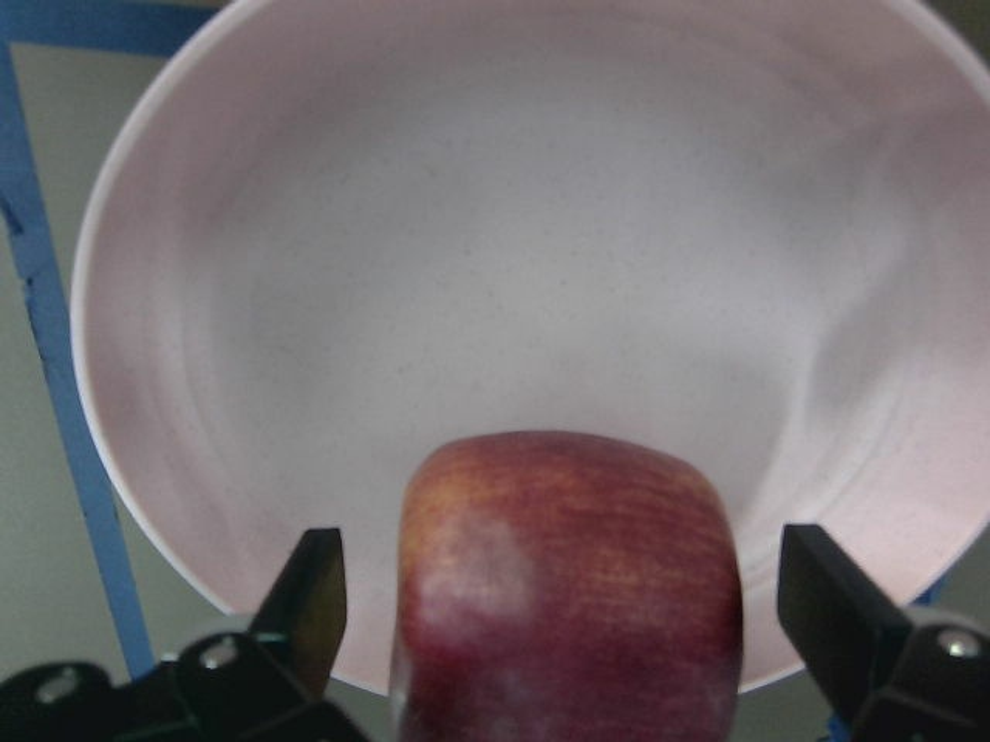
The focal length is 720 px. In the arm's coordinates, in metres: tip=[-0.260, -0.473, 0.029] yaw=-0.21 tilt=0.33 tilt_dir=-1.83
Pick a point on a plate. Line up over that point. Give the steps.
Plate: pixel (390, 228)
Spot straight below the gripper: (556, 461)
Gap right in the image ≈ -0.035 m
Gap up in the image ≈ 0.063 m
Image right, in the arm's axes = (cos(yaw), sin(yaw)) = (cos(-0.21), sin(-0.21)) = (0.978, -0.208)
Image up, in the arm's axes = (-sin(yaw), cos(yaw)) = (0.208, 0.978)
Move = gap right × image right + gap up × image up = -0.035 × (0.978, -0.208) + 0.063 × (0.208, 0.978) = (-0.021, 0.069) m
New position = tip + move = (-0.260, -0.473) + (-0.021, 0.069) = (-0.281, -0.404) m
Distance to move = √((-0.021)² + 0.069²) = 0.072 m
Lined up before the move (within 0.02 m)? 0.072 ≥ 0.02, so no
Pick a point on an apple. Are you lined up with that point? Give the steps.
Apple: pixel (573, 595)
Spot straight below the gripper: (556, 461)
Gap right in the image ≈ 0.001 m
Gap up in the image ≈ 0.022 m, ignoring height (the point only appears below the landing spot because of the viewpoint)
Image right, in the arm's axes = (cos(yaw), sin(yaw)) = (cos(-0.21), sin(-0.21)) = (0.978, -0.208)
Image up, in the arm's axes = (-sin(yaw), cos(yaw)) = (0.208, 0.978)
Move = gap right × image right + gap up × image up = 0.001 × (0.978, -0.208) + 0.022 × (0.208, 0.978) = (0.006, 0.021) m
New position = tip + move = (-0.260, -0.473) + (0.006, 0.021) = (-0.254, -0.452) m
Distance to move = √(0.006² + 0.021²) = 0.022 m
Lined up (within 0.02 m)? 0.022 ≥ 0.02, so no
